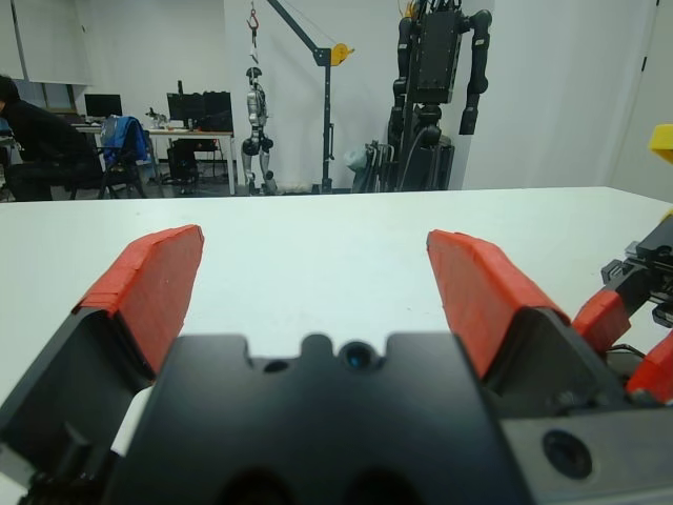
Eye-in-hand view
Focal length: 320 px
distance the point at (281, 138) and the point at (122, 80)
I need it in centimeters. Straight line: 234.4cm.
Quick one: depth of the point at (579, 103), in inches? 84.6in.
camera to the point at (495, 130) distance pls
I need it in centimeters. Maybe 224.2cm.
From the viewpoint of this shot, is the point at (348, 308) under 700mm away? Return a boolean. True
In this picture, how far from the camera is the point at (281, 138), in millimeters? The camera is 2755mm from the point at (281, 138).
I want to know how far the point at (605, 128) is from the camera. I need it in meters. Depth: 2.203m.
